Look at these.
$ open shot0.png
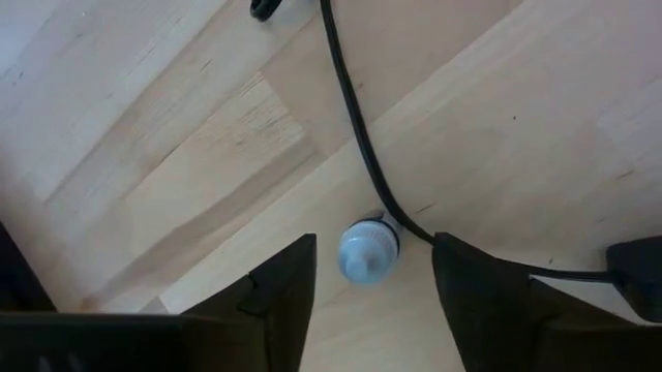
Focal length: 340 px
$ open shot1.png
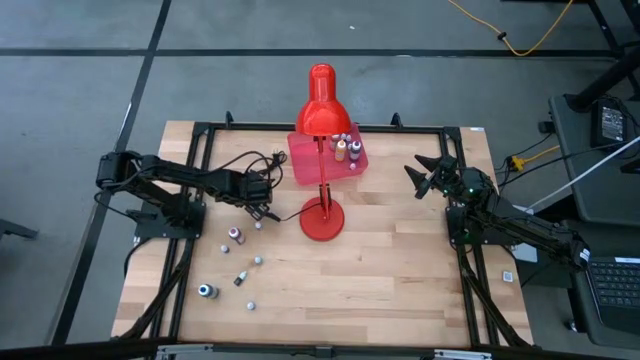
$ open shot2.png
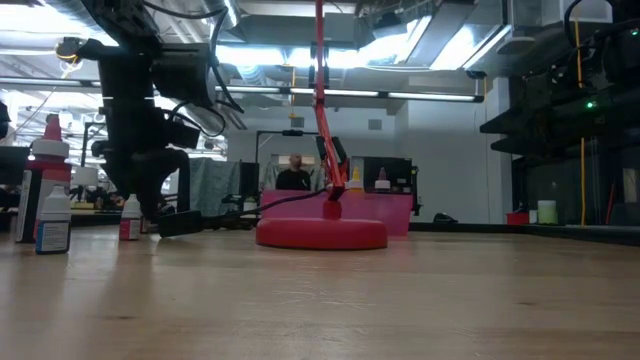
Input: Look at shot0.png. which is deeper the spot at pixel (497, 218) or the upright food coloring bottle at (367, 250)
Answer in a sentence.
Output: The spot at pixel (497, 218) is the farther one.
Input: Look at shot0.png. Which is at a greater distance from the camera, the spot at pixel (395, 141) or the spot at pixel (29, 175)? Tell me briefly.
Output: The spot at pixel (29, 175), by depth.
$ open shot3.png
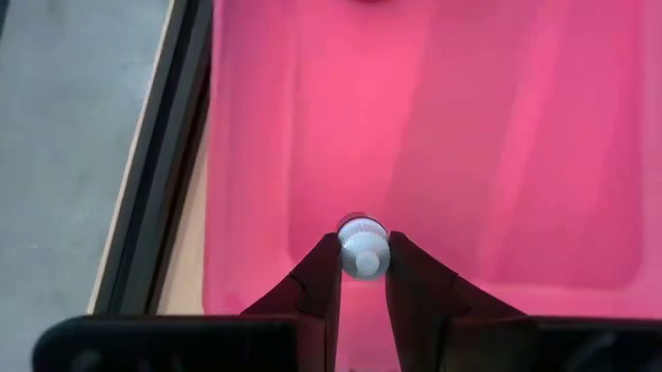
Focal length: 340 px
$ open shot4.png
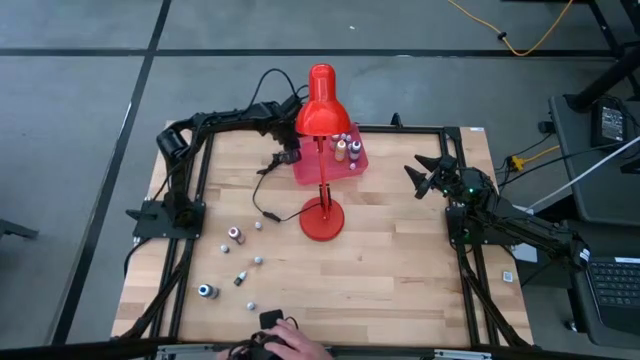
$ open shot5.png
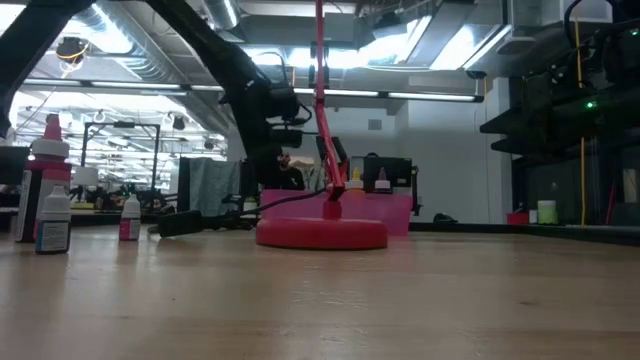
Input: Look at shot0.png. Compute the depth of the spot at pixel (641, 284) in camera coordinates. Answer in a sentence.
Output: The camera is 10 centimetres from the spot at pixel (641, 284).
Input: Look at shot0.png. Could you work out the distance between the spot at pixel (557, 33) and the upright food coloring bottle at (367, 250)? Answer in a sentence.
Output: It comes to 10 centimetres.
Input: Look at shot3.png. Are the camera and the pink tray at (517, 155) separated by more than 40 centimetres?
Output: no
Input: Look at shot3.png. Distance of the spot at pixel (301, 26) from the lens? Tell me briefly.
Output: Around 17 centimetres.
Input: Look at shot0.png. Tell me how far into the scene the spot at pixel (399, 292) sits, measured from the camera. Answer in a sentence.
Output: Its depth is about 13 centimetres.
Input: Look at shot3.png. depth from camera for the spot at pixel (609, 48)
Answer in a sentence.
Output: I'd say 16 centimetres.
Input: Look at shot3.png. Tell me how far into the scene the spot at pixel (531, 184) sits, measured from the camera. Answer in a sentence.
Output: Its depth is about 16 centimetres.
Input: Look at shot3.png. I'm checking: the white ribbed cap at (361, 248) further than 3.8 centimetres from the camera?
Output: yes
